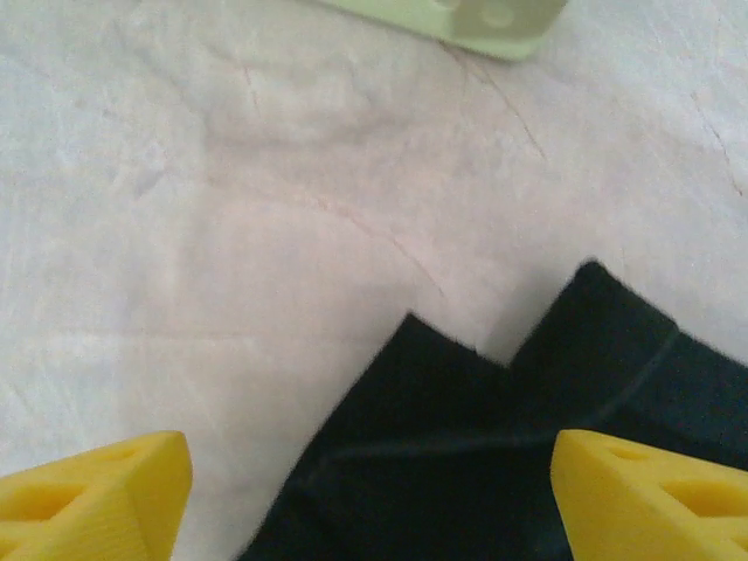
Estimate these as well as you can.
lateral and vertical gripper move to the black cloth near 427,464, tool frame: Right 0.015 m / down 0.024 m.
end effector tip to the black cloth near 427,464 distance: 0.035 m.
